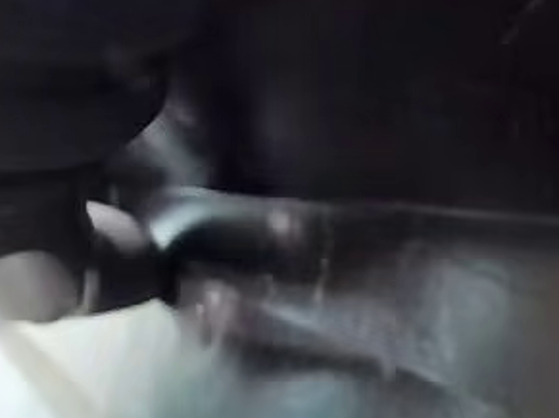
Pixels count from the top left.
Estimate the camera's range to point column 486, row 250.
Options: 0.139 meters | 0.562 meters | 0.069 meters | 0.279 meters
0.069 meters
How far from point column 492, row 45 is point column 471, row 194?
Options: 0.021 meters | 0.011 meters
0.021 meters
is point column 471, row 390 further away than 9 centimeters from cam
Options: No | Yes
No
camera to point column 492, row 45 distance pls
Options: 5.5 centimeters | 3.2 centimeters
5.5 centimeters
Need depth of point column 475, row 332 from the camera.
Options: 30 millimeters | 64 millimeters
64 millimeters
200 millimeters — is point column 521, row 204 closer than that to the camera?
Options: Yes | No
Yes
